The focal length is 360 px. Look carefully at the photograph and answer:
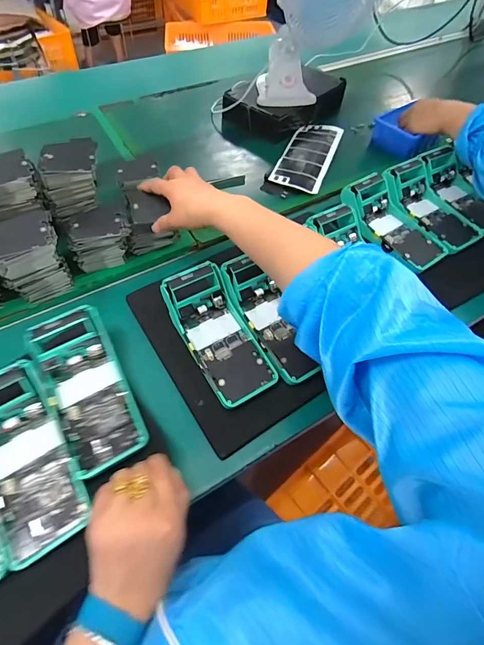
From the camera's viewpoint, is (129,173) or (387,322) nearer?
(387,322)

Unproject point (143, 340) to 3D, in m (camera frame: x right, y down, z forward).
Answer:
(-0.130, 0.021, 0.473)

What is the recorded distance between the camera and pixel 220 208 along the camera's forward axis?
39.7 centimetres

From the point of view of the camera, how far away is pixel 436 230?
22.91 inches

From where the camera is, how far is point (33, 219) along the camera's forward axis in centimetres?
39.7

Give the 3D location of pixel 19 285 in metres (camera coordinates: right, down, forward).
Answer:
(-0.283, -0.048, 0.437)

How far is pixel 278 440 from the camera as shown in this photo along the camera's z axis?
430 millimetres

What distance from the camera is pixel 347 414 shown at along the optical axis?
34.4cm

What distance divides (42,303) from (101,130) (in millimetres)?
447

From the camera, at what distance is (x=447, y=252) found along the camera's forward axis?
55.4 centimetres

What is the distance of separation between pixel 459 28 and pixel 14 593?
150.4 centimetres

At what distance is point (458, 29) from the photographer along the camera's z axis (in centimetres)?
99.1

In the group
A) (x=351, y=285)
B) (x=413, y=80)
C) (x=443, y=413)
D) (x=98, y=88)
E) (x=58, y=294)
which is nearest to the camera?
(x=443, y=413)

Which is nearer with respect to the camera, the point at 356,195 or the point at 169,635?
the point at 169,635

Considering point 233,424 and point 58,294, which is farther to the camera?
point 58,294

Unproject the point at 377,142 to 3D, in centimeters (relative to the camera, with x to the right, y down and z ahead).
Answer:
(26.8, -36.0, 70.0)

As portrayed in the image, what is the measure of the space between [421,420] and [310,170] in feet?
1.687

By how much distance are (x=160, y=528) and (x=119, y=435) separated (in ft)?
0.353

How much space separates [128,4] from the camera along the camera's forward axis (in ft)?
5.455

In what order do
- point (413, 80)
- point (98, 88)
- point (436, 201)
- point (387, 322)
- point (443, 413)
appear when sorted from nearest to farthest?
point (443, 413)
point (387, 322)
point (436, 201)
point (413, 80)
point (98, 88)

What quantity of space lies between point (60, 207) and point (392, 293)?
1.467 ft

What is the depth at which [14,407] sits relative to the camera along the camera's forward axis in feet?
1.200

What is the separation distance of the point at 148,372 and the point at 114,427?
0.082 metres
